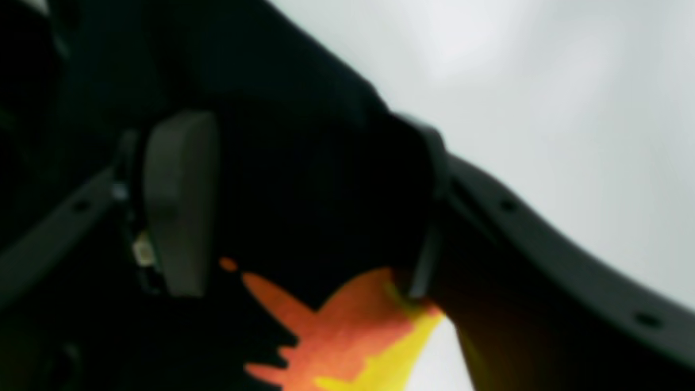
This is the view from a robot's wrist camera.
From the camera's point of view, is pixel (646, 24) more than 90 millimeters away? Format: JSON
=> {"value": true}
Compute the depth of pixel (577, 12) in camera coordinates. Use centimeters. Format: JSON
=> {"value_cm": 17.1}
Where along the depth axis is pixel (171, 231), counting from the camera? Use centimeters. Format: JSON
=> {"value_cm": 8.7}
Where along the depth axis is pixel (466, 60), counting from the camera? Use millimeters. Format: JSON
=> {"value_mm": 172}
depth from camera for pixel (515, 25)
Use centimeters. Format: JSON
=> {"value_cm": 17.3}
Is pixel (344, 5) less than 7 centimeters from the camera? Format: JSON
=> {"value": false}
